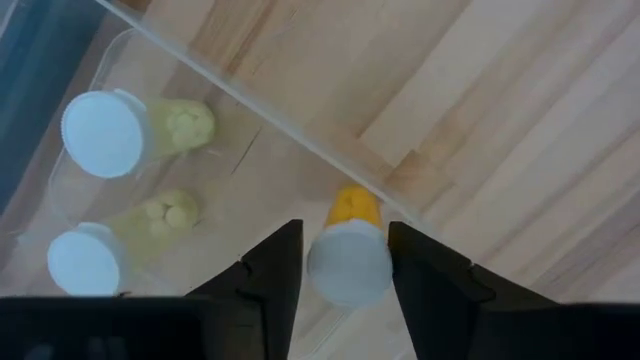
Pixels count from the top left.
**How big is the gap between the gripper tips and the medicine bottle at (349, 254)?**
The fingertips are 0.7 in from the medicine bottle at (349, 254).

